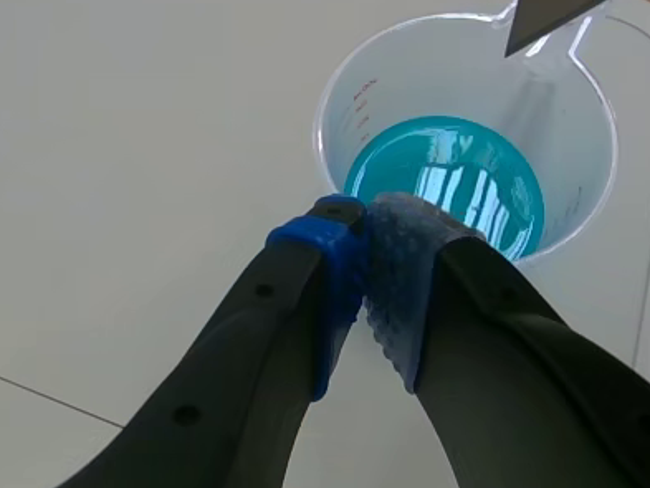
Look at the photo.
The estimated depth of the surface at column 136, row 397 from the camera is 26.8 cm.
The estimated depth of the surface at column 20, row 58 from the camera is 32.6 cm.
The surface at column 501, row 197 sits 26.5 cm from the camera.
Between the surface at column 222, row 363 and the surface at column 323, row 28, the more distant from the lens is the surface at column 323, row 28.
